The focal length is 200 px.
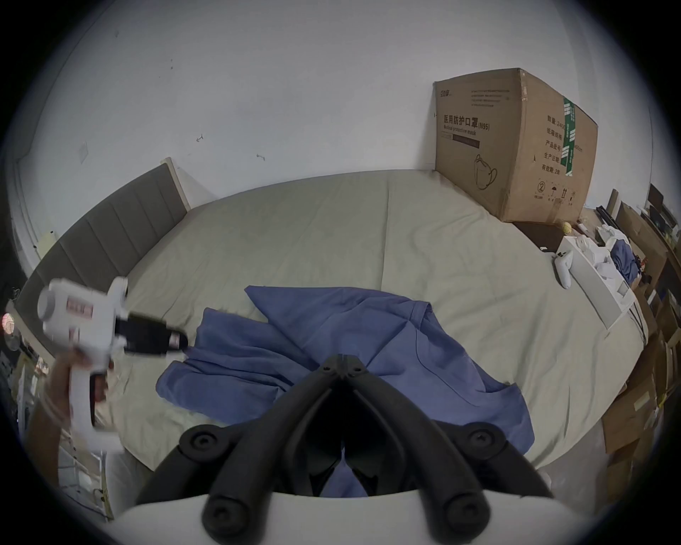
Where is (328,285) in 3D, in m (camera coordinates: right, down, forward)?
(-0.022, 0.022, 0.370)

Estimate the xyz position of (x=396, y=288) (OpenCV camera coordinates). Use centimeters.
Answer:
(9.8, 2.7, 34.5)

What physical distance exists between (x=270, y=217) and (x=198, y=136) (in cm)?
79.0

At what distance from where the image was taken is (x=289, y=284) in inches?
15.14

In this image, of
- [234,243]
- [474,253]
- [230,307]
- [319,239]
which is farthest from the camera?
[234,243]

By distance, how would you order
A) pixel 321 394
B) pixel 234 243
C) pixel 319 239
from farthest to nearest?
pixel 234 243 → pixel 319 239 → pixel 321 394

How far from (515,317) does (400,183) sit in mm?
671

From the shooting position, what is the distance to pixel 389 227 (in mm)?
500

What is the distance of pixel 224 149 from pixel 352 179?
0.721 meters

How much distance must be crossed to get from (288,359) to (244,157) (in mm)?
1064

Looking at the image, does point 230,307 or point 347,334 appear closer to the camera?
point 347,334

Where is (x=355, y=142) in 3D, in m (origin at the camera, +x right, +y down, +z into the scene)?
(0.073, -0.649, 0.865)

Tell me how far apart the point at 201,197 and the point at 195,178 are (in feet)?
0.414

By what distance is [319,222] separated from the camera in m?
0.560

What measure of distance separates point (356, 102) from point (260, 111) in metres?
0.465

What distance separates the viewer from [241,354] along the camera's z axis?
0.859ft

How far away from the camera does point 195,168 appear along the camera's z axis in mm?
876

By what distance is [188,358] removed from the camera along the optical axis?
0.820ft

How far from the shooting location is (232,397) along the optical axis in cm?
20.4

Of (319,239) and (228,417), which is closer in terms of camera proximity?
(228,417)

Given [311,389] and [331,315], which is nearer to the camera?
[311,389]

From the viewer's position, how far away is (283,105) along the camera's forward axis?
72.6cm

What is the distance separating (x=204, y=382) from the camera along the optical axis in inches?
8.53
